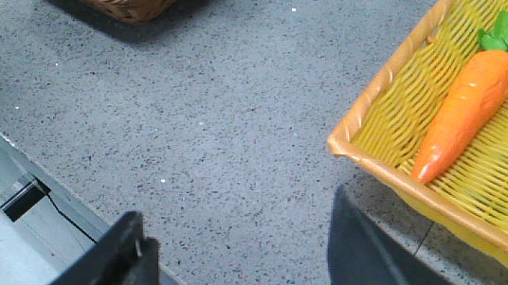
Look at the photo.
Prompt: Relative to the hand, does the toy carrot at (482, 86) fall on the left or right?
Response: Right.

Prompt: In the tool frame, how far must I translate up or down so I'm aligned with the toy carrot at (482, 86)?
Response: 3.4 centimetres down.

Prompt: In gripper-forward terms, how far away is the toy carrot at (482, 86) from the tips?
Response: About 24.1 centimetres.

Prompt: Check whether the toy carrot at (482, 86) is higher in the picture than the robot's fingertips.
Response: Yes.

